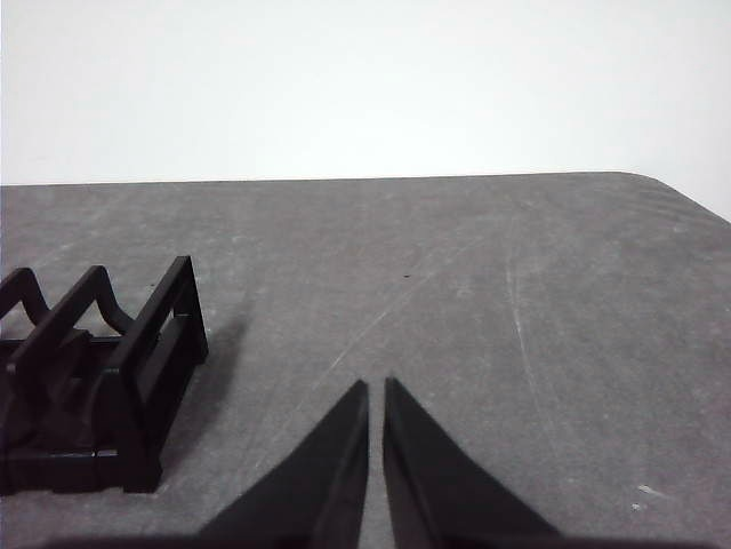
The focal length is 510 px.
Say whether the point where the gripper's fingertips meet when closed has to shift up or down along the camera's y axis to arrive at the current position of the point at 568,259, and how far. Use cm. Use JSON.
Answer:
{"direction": "up", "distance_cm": 4.3}

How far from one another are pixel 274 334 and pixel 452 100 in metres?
0.438

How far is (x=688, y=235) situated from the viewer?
55.4 cm

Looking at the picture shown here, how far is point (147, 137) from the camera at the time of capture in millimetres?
687

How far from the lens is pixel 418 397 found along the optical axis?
1.076 ft

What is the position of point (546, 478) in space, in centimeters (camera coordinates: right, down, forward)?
(9.0, 10.8, 27.3)

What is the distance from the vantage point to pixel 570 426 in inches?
12.04

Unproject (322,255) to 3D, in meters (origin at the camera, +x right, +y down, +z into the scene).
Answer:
(-0.052, -0.017, 0.511)

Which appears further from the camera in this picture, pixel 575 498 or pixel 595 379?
pixel 595 379

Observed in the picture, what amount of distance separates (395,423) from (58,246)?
0.544 m

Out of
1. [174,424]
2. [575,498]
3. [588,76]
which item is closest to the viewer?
[575,498]

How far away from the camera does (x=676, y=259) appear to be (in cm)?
50.2

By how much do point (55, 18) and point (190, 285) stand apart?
49.6 cm

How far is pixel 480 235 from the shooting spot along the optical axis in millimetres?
554

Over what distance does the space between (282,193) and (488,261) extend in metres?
0.304

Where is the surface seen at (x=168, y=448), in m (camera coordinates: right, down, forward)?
(-0.116, 0.099, 0.291)

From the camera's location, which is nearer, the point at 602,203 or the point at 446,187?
the point at 602,203

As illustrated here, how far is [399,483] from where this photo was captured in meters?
0.096

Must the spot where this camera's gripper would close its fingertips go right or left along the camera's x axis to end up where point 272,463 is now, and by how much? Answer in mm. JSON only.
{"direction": "left", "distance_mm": 57}

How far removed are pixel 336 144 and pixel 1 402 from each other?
0.505 m

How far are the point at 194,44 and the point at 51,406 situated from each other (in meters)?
0.520

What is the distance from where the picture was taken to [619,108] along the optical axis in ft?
2.272

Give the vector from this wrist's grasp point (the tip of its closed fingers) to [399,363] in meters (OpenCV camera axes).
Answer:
(0.016, 0.033, 0.236)

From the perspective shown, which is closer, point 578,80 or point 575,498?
point 575,498

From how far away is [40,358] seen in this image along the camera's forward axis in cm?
25.5

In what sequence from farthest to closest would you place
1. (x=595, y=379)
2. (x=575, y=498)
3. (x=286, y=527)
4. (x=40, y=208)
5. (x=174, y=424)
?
(x=40, y=208), (x=595, y=379), (x=174, y=424), (x=575, y=498), (x=286, y=527)

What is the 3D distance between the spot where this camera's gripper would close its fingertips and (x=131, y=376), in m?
0.168
